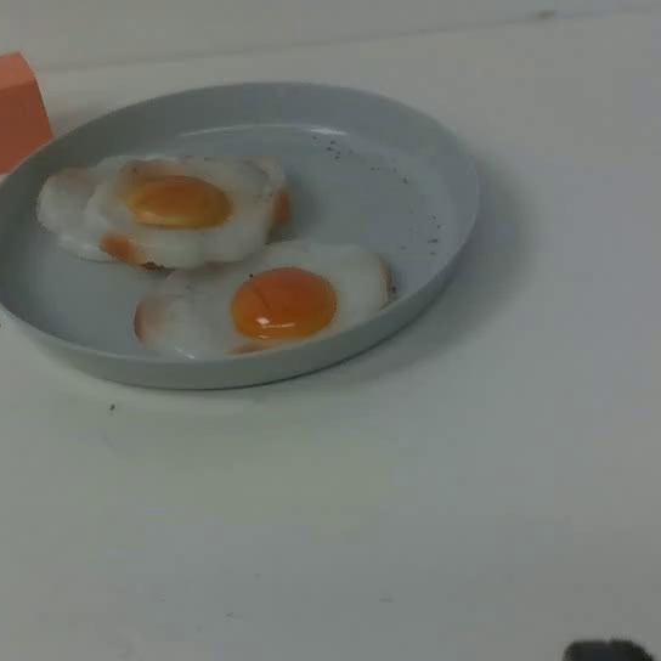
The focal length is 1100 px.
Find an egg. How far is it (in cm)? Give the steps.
Location: (263, 303)
Edges: (136, 333), (384, 266)
Size in the image = sqrt((384 - 136)^2 + (333 - 266)^2) = 257 px
Real size ≈ 9.1 cm
Depth = focal length * real size / size in the image = 1100 * 9.1 / 257 = 38.9 cm
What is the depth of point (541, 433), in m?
0.339
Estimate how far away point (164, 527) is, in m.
0.326
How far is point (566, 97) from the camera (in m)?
0.483
